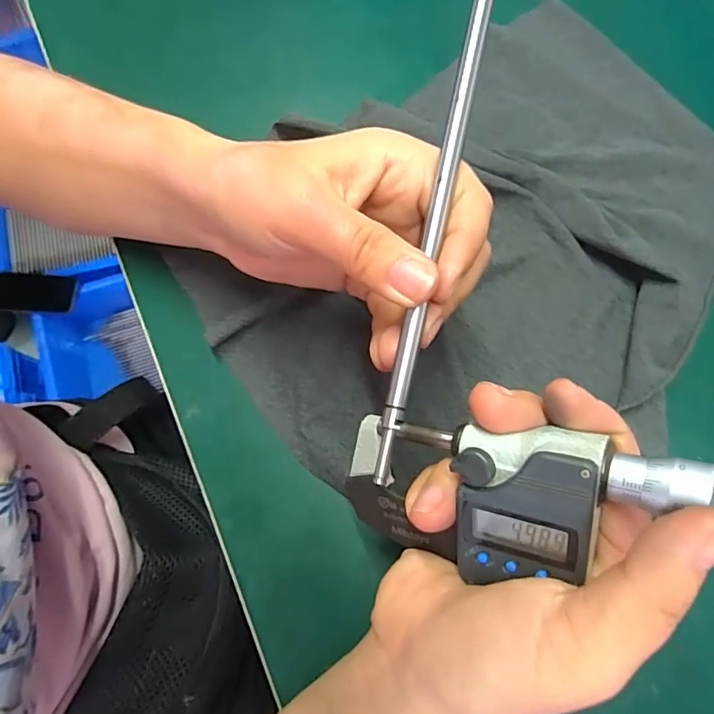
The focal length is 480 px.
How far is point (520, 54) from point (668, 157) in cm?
11.0

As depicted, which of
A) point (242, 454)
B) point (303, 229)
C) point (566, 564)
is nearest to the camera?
point (566, 564)

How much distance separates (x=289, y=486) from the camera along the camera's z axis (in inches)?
9.55

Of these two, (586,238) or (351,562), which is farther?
(586,238)

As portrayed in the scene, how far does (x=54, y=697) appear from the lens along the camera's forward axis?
0.958 feet

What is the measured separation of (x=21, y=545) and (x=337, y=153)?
9.24 inches

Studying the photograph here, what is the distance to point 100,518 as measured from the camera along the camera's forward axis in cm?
33.8

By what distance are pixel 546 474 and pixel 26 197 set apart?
0.935ft

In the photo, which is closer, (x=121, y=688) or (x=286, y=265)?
(x=286, y=265)

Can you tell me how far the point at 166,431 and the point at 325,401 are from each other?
0.802ft

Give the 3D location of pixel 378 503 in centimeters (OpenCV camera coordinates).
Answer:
(1.0, 5.6, 17.9)

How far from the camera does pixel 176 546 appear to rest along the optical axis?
0.342 m

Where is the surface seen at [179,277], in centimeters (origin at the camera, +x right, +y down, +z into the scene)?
(-9.1, -4.0, 28.6)

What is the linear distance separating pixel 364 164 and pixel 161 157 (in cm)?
8.1

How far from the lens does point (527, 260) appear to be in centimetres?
26.4

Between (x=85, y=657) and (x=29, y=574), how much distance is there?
9.5 cm

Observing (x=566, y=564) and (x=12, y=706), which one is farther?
(x=12, y=706)

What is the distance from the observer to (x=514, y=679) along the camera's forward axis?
4.41 inches

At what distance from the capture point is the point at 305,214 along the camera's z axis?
0.167m

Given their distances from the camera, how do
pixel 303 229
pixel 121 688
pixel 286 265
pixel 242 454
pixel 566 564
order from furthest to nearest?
pixel 121 688
pixel 242 454
pixel 286 265
pixel 303 229
pixel 566 564

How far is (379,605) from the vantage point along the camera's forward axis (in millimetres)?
157

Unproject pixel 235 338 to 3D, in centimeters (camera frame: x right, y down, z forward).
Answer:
(-6.0, -0.8, 27.2)

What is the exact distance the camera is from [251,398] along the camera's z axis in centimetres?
26.1
